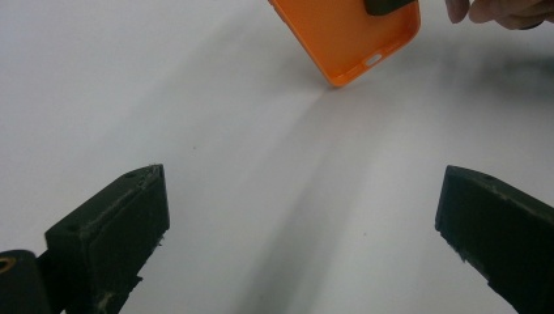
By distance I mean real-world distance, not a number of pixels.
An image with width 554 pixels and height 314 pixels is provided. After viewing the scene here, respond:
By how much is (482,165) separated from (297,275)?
0.16 meters

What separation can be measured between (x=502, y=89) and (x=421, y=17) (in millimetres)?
107

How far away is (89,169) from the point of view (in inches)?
7.21

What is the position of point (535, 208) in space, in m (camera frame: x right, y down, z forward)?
(0.058, 0.012, 0.063)

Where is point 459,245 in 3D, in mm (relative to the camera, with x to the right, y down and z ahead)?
(53, 25, 81)

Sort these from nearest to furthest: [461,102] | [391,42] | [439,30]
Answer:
[391,42] < [461,102] < [439,30]

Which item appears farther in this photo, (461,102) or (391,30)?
(461,102)

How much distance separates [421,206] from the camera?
19.1cm

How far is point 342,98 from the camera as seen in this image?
0.23 metres

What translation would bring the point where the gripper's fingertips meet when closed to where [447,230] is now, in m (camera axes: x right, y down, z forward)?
(0.042, 0.015, -0.028)

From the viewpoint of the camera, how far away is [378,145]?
0.695ft

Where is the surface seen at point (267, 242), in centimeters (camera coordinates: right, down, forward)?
(-0.6, 5.2, 17.1)

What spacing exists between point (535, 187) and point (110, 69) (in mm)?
335

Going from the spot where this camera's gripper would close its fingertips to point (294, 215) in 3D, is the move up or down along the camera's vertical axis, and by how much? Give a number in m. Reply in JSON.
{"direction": "down", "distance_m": 0.029}

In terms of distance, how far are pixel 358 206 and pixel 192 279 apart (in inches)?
4.38

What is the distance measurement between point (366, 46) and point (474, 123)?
0.11 m

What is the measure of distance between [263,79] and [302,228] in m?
0.12

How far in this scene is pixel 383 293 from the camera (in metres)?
0.16

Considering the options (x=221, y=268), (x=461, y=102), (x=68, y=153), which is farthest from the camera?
(x=461, y=102)

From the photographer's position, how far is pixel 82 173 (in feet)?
0.60

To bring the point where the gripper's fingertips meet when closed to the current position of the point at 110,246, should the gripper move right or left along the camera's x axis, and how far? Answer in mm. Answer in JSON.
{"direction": "left", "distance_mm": 47}

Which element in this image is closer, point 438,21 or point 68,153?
point 68,153

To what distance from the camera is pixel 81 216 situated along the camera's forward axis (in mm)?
61

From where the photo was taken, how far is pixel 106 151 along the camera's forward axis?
19.1 centimetres

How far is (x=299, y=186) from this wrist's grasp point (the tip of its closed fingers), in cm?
7.8

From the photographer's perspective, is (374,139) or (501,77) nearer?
(374,139)

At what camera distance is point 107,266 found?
0.203ft
